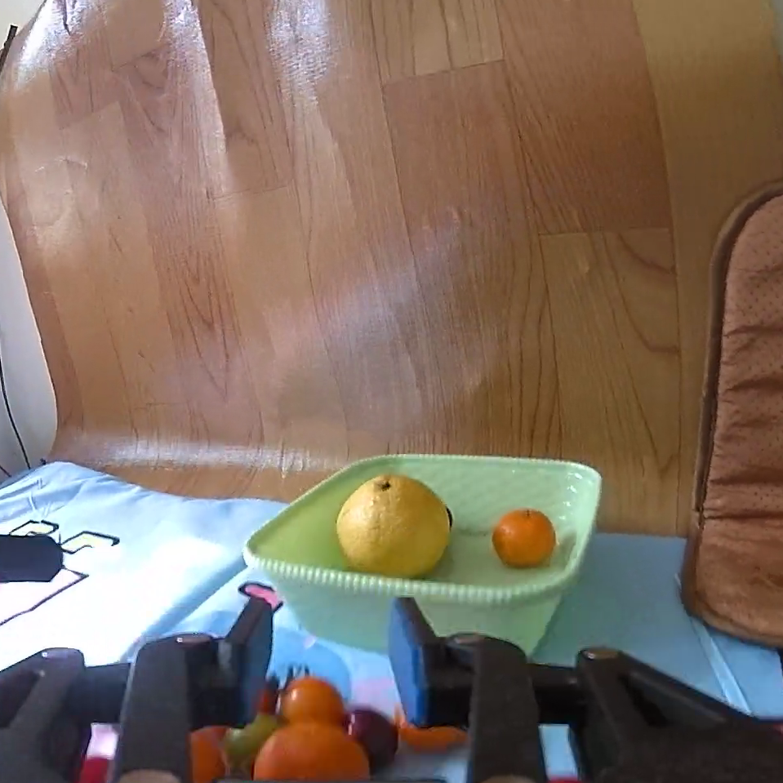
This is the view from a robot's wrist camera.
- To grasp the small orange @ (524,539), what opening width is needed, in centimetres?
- 4.0 centimetres
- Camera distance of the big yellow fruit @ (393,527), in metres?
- 0.333 metres
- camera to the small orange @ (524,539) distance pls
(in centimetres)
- 34.2 centimetres
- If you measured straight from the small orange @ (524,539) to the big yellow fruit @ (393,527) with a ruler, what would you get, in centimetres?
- 8.0 centimetres
